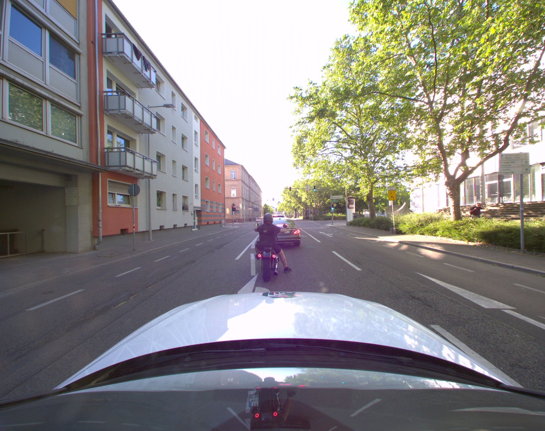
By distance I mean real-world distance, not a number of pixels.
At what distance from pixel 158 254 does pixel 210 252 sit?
83.7 inches

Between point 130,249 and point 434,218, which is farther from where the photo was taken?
point 434,218

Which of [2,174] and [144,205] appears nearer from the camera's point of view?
[2,174]

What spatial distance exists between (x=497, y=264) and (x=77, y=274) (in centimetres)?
1279

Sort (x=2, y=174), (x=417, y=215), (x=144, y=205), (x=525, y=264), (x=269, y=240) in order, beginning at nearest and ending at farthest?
(x=269, y=240), (x=525, y=264), (x=2, y=174), (x=144, y=205), (x=417, y=215)

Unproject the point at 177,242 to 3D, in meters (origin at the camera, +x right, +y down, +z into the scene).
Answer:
(-6.07, 1.74, 12.56)

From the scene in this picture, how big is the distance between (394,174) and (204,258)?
19.9m

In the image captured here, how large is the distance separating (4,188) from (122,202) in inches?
165

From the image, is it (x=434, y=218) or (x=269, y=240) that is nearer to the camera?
(x=269, y=240)

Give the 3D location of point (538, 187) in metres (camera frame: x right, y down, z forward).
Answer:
(22.91, -2.34, 17.84)

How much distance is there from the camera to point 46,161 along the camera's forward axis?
725 centimetres

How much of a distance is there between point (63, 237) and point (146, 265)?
5.59 m

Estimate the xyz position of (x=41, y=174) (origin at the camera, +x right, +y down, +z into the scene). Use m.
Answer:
(-9.19, -1.52, 7.97)

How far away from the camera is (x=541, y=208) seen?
12.9 m

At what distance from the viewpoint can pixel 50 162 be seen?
7412 mm

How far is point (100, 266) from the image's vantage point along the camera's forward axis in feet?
23.2

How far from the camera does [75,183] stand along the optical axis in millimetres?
8868

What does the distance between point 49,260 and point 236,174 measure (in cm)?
4266

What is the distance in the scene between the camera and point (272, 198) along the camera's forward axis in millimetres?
51988

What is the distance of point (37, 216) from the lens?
9.09 meters

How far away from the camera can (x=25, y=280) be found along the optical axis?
5.42m

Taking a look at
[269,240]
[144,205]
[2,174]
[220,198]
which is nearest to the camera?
[269,240]

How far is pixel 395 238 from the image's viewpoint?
12.3 meters
